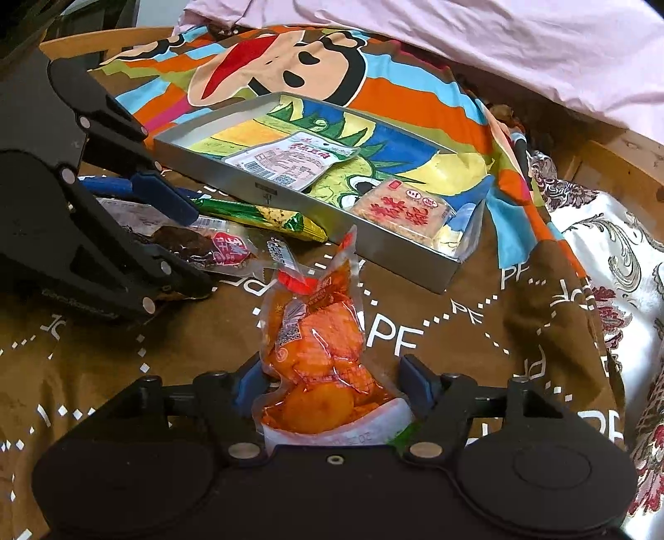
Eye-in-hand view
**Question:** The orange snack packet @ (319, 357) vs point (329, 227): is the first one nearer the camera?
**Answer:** yes

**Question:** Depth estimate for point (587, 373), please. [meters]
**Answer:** 0.11m

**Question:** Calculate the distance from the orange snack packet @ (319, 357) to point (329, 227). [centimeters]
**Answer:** 13cm

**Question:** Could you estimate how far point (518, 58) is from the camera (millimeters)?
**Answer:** 402mm

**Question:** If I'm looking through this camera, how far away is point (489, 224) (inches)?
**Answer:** 11in

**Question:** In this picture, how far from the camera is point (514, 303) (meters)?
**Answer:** 0.21m

